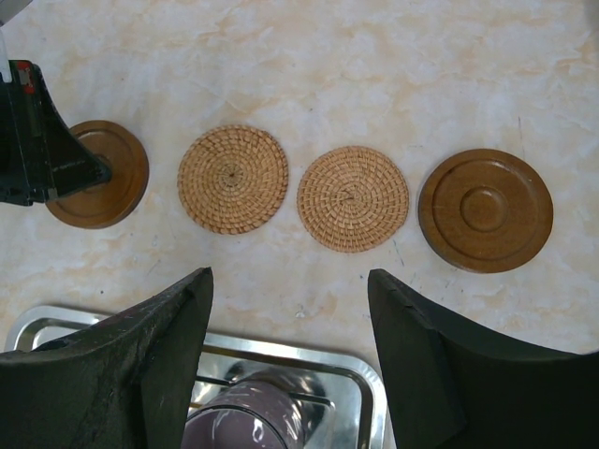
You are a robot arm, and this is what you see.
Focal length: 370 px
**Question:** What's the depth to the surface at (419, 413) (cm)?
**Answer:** 9.0 centimetres

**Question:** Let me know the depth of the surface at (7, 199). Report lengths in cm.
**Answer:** 27.2 centimetres

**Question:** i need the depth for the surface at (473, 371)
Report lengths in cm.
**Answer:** 6.4 centimetres

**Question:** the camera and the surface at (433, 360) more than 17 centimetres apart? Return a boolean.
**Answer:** false

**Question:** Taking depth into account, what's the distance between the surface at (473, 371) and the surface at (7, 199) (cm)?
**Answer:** 32.8 centimetres

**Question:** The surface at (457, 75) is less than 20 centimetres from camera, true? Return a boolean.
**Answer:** false

